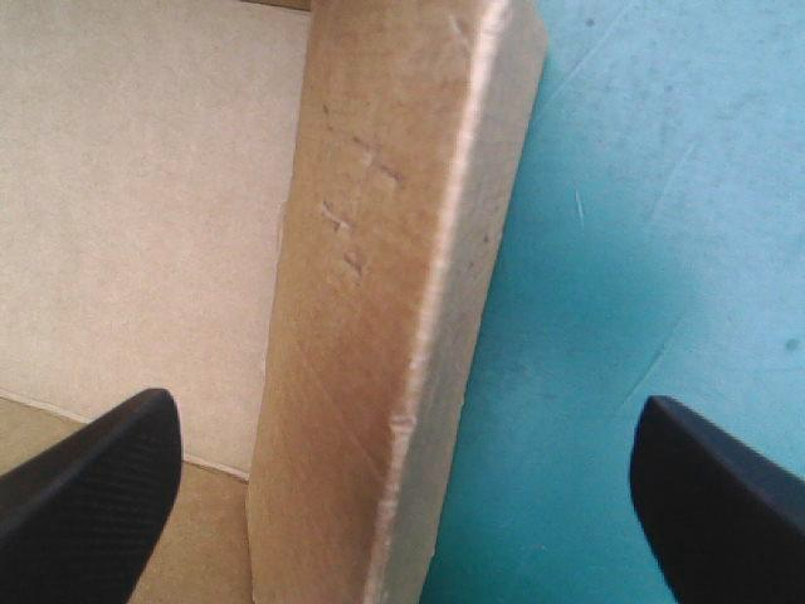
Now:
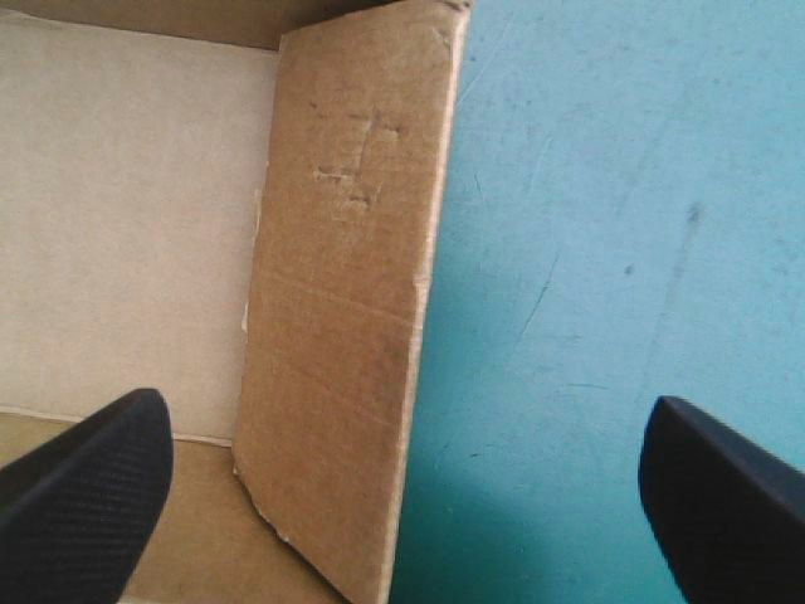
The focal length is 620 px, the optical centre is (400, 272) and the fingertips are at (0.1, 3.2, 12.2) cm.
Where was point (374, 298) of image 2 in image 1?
[351, 416]
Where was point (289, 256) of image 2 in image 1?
[294, 305]
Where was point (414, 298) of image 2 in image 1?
[388, 444]
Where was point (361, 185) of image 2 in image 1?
[355, 245]
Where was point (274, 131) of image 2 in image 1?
[299, 131]
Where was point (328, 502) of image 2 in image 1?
out of view
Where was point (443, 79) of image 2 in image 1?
[454, 111]
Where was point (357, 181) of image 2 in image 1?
[352, 238]
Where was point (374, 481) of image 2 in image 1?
out of view
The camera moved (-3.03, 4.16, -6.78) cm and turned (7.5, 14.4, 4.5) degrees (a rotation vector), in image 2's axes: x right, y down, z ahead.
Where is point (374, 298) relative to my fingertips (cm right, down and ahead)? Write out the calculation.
In image 1: (351, 416)
Lens distortion: small
Without the rotation = (351, 416) rotated by (-7.5, -14.4, -4.5) degrees = (198, 526)
Parallax in y = 526 - 298 = 228 px
Pixels from centre = 526 - 272 = 254 px
Depth = (focal length · move down - pixels from centre · move ahead) / parallax = (620 · 4.16 - 254 · (-6.78)) / 228 = (2579.2 - (-1722.12)) / 228 = 4301.32 / 228 = 18.9 cm
Right of the camera = (x - centre x) · depth / focal length = (374 - 400) · 18.9 / 620 = -0.8 cm
Down from the camera = (y - centre y) · depth / focal length = (298 - 272) · 18.9 / 620 = 0.8 cm
From the fingertips = (right, down, depth) - fingertips = (-0.8, 0.8, 18.9) - (0.1, 3.2, 12.2) = (-0.9, -2.4, 6.7) cm
Between the fingers? no
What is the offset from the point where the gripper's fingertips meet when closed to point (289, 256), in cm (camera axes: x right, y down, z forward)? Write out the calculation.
In image 1: (294, 305)
Lens distortion: small
Without the rotation = (294, 305) rotated by (-7.5, -14.4, -4.5) degrees = (126, 409)
Parallax in x = 126 - 289 = -163 px
Pixels from centre = 126 - 400 = -274 px
Depth = (focal length · move right - pixels from centre · move ahead) / parallax = (620 · (-3.03) - (-274) · (-6.78)) / (-163) = (-1878.6 - 1857.72) / (-163) = -3736.32 / (-163) = 22.9 cm
Right of the camera = (x - centre x) · depth / focal length = (289 - 400) · 22.9 / 620 = -4.1 cm
Down from the camera = (y - centre y) · depth / focal length = (256 - 272) · 22.9 / 620 = -0.6 cm
From the fingertips = (right, down, depth) - fingertips = (-4.1, -0.6, 22.9) - (0.1, 3.2, 12.2) = (-4.2, -3.8, 10.7) cm
Between the fingers? no
